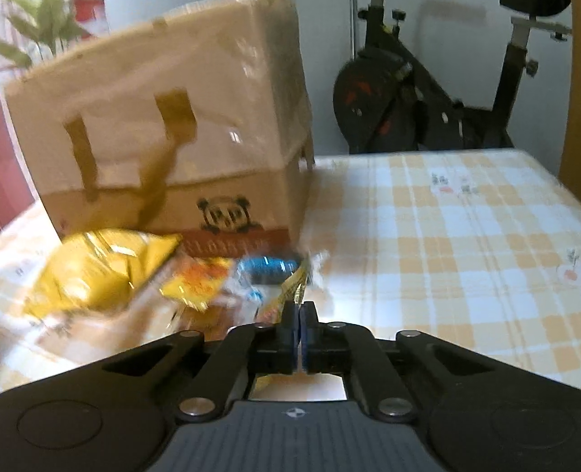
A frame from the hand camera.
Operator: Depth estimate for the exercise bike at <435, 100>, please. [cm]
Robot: 95.3 cm.
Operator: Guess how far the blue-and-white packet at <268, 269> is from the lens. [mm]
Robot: 243 mm.
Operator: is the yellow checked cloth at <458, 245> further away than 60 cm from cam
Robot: No.
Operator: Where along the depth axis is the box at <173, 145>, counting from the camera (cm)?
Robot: 24.4 cm.
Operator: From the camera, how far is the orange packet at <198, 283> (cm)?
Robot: 25.8 cm.
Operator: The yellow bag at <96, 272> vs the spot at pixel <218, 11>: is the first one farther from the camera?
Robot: Yes.
